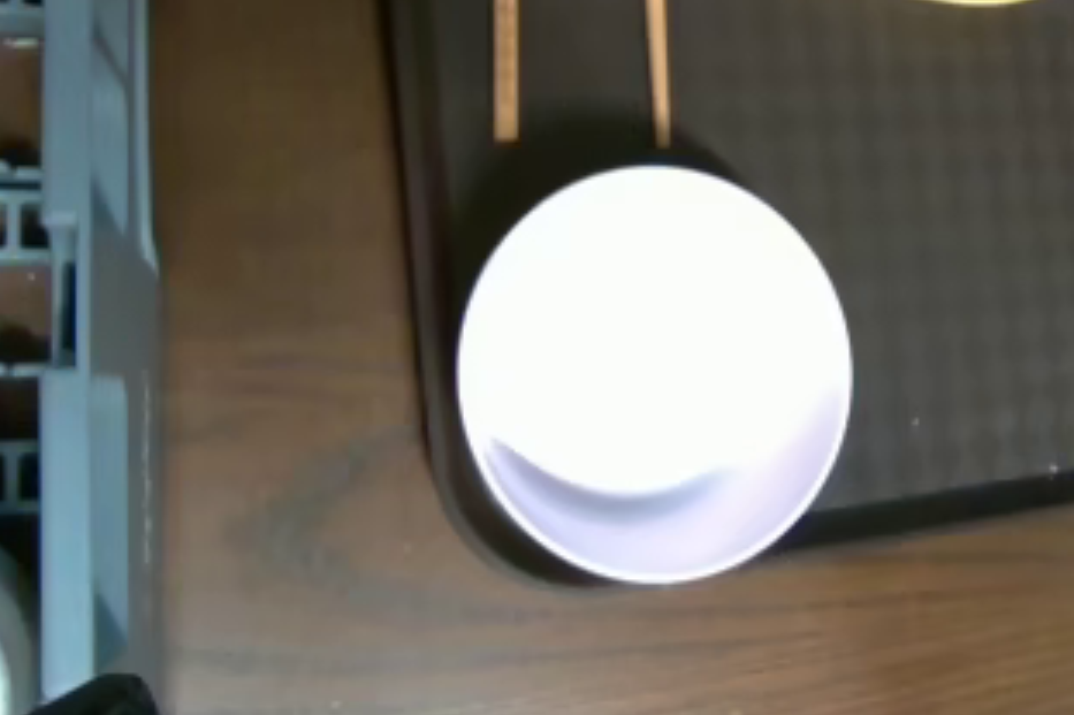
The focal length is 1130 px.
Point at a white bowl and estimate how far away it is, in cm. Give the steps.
Location: (654, 340)
Endpoints: (562, 558), (744, 193)
Span in the image = √((744 - 562)² + (558 - 193)²) = 408 px
Physical span ≈ 11.9 cm
Depth = focal length · physical span / span in the image = 1130 · 11.9 / 408 = 33.0 cm
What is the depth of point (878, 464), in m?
0.399
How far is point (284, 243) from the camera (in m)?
0.337
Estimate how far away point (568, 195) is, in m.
0.320
